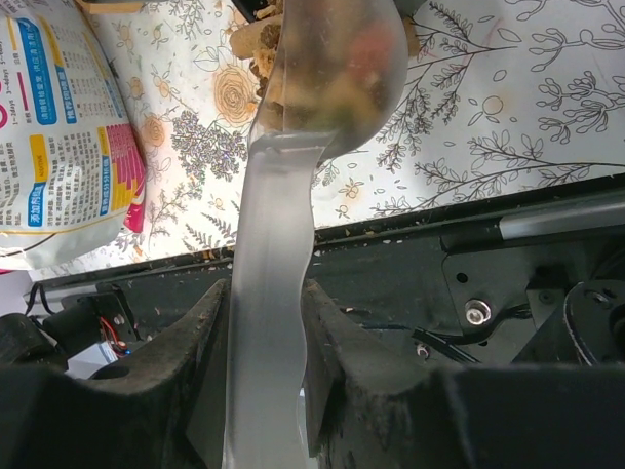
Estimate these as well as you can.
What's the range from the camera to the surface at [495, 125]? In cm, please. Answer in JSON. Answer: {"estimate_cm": 22.7}
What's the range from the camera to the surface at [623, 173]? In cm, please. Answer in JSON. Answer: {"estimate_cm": 20.7}
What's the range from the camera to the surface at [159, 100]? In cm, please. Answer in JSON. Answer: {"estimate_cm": 36.2}
